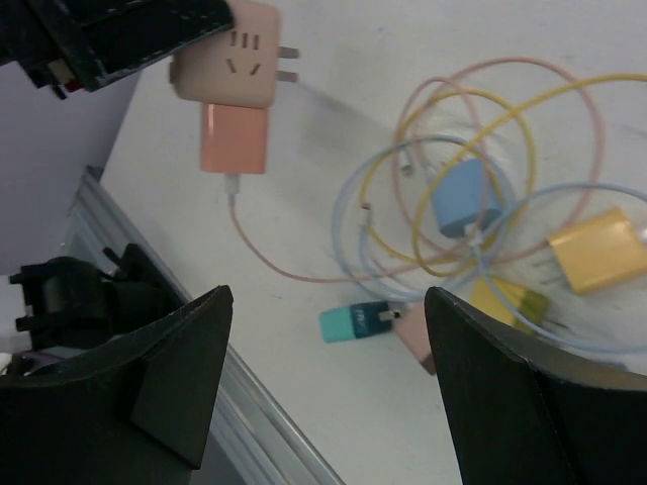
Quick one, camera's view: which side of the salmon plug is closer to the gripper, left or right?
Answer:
right
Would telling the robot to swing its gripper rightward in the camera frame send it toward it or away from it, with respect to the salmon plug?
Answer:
away from it
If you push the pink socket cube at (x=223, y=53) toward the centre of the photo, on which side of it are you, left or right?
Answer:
left
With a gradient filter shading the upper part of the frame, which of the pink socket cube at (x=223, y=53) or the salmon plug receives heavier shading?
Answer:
the pink socket cube
